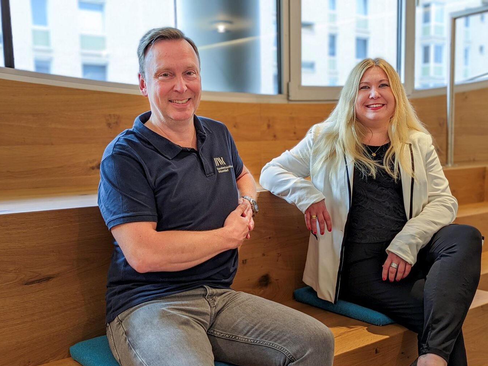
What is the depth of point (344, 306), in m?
2.020
